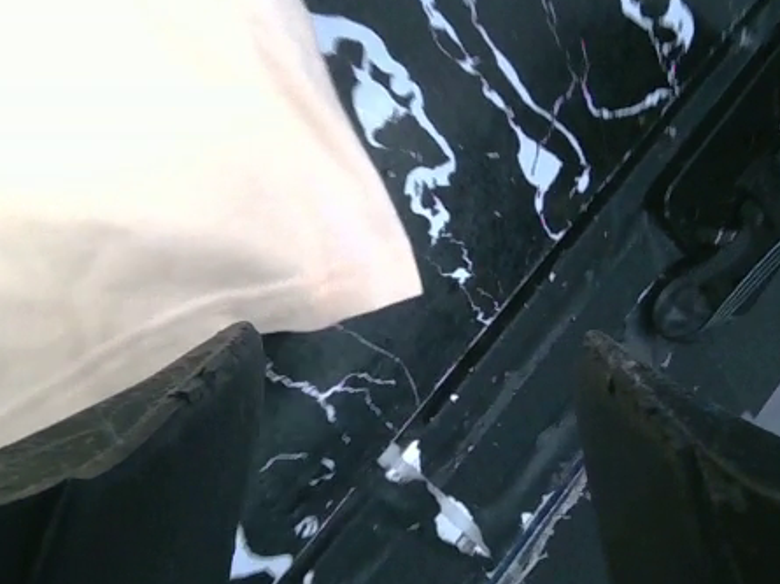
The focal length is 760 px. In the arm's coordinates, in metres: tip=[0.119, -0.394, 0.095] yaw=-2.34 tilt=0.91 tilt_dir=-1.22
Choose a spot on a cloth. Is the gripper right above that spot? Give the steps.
Cloth: pixel (35, 172)
Going straight down, the gripper lands at: (289, 296)
Error right in the image ≈ -0.063 m
Error up in the image ≈ 0.034 m
Image right, in the arm's axes = (cos(yaw), sin(yaw)) = (cos(-2.34), sin(-2.34)) = (-0.696, -0.718)
Image up, in the arm's axes = (-sin(yaw), cos(yaw)) = (0.718, -0.696)
Move = error right · image right + error up · image up = -0.063 · (-0.696, -0.718) + 0.034 · (0.718, -0.696) = (0.068, 0.022) m
Target = tip + move = (0.119, -0.394) + (0.068, 0.022) = (0.187, -0.372) m
Length of the move = √(0.068² + 0.022²) = 0.071 m
Lined up (within 0.02 m)? 0.071 ≥ 0.02, so no
